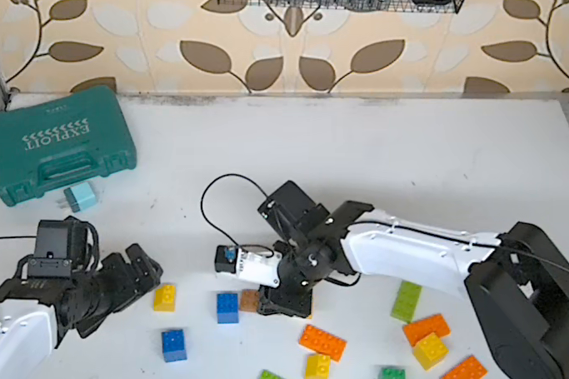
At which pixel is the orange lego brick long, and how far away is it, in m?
(314, 337), 0.903 m
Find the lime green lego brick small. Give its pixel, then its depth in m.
(403, 307), 0.936 m
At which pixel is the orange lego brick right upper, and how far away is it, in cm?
(421, 329), 91.3 cm
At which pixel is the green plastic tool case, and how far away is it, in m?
(43, 148), 1.085 m
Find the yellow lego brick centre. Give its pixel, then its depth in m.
(316, 371), 0.862 m
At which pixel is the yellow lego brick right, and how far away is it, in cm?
(430, 351), 86.4 cm
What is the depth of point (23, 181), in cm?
104.2
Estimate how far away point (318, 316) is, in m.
0.945
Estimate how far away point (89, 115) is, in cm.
114.0
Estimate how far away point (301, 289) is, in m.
0.828
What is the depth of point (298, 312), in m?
0.835
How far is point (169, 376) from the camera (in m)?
0.889
